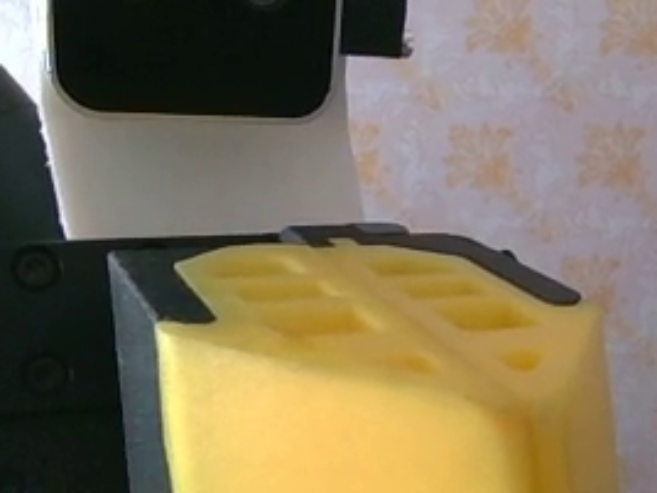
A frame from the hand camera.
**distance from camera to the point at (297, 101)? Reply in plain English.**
The camera is separated from the point at (297, 101) by 16.3 cm.

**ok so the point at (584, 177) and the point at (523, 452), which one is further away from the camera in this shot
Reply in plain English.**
Of the two, the point at (584, 177) and the point at (523, 452), the farther is the point at (584, 177).

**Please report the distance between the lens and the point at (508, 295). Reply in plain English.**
The camera sees the point at (508, 295) at a depth of 11.3 cm.

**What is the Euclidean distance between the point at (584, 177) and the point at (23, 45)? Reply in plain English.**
A straight line from the point at (584, 177) to the point at (23, 45) would be 40.1 cm long.

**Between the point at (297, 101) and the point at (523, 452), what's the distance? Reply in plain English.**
The straight-line distance between the point at (297, 101) and the point at (523, 452) is 10.0 cm.

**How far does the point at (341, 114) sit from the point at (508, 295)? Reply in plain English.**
Between the point at (508, 295) and the point at (341, 114), the distance is 6.3 cm.

